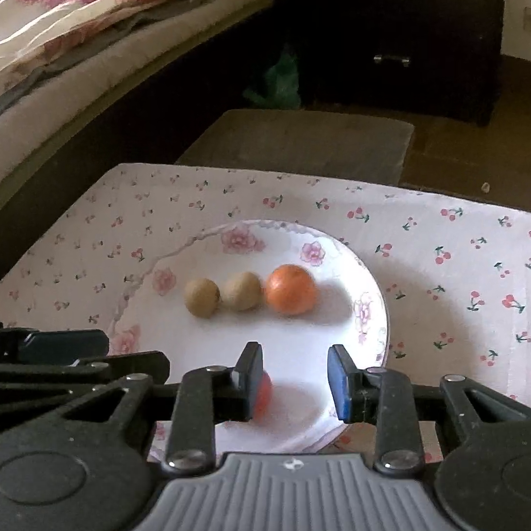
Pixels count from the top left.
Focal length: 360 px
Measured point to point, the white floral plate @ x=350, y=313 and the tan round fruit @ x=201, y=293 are 10.3 cm apart.
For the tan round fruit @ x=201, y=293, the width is 2.5 cm.
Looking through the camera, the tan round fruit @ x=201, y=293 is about 24.8 cm away.
